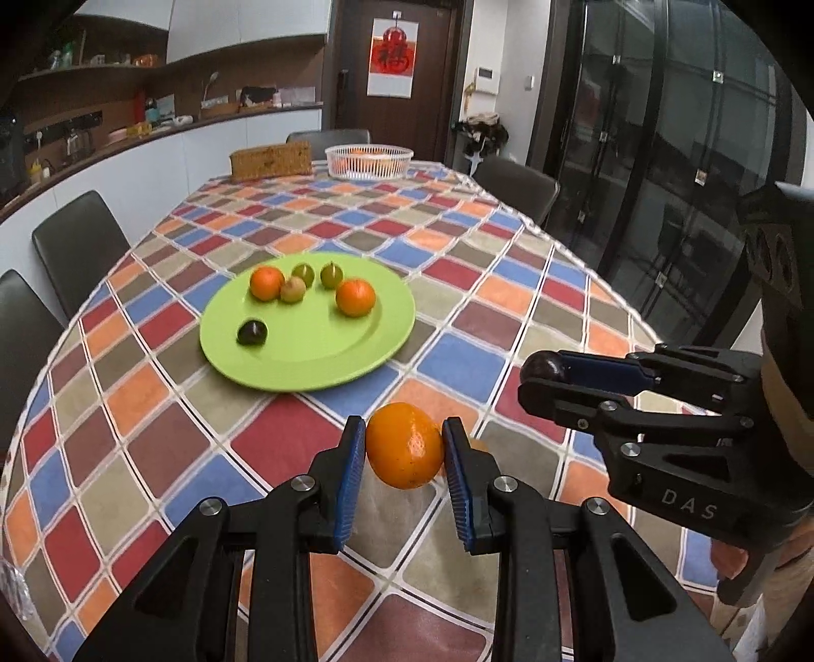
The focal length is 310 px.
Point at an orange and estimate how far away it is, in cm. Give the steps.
Pixel: (402, 440)
Endpoints: (389, 403), (417, 487)
Span in the image = √((417 − 389)² + (487 − 403)²) = 89 px
Real span ≈ 3.4 cm
Distance = focal length × real span ÷ span in the image = 310 × 3.4 ÷ 89 = 11.8 cm
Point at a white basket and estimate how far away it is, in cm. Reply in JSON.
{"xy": [349, 162], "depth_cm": 74.7}
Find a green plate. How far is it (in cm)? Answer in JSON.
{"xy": [315, 348], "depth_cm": 28.0}
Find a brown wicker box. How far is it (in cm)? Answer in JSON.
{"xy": [284, 159], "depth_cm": 76.9}
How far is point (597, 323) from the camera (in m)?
0.365
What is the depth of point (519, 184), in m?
0.694
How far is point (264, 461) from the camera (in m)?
0.197
